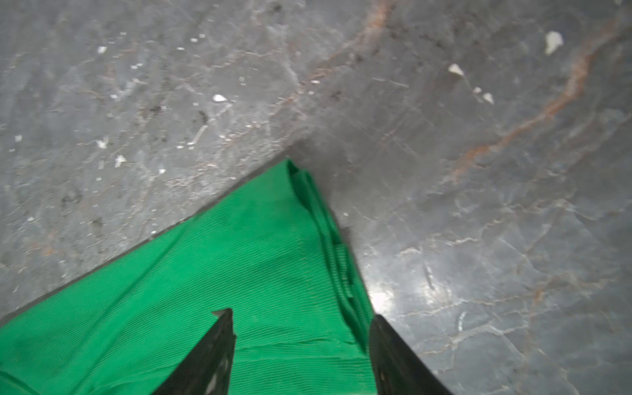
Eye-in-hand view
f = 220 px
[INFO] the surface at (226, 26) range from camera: 16.3 centimeters
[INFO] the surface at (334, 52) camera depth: 14.8 centimeters
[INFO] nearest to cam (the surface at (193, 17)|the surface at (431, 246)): The surface at (431, 246)
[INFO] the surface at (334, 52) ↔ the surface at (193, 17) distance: 11.3 centimeters
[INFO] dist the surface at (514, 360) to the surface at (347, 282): 11.3 centimeters
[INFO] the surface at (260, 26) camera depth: 15.7 centimeters
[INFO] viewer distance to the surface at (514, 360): 14.1 centimeters
